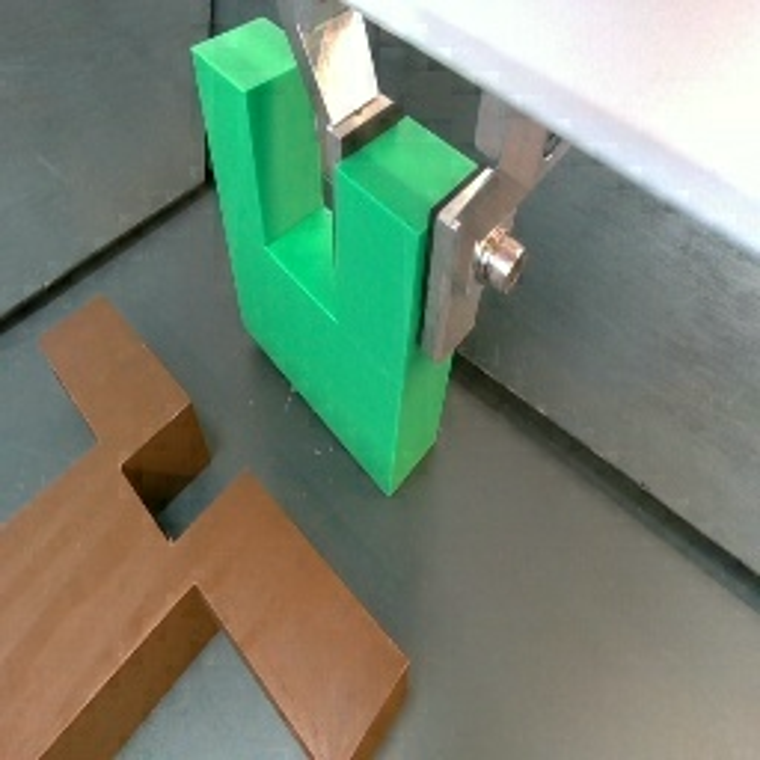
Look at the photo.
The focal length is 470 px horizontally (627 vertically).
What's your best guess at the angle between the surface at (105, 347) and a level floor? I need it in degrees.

1

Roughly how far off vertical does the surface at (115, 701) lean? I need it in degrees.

0

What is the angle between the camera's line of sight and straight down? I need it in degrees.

42

